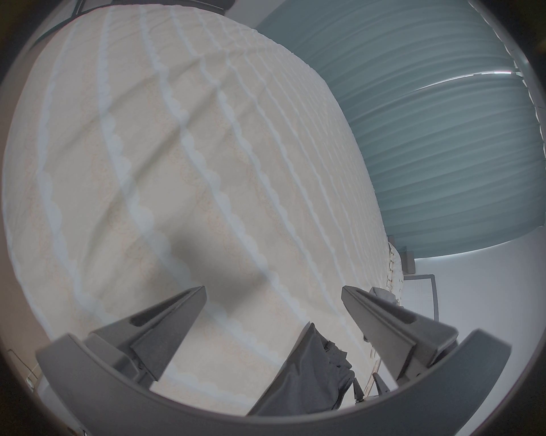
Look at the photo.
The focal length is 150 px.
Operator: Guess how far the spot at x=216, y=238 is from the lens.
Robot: 0.147 metres
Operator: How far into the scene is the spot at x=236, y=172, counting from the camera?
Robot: 0.176 metres
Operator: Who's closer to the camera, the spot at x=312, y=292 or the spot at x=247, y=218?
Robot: the spot at x=247, y=218
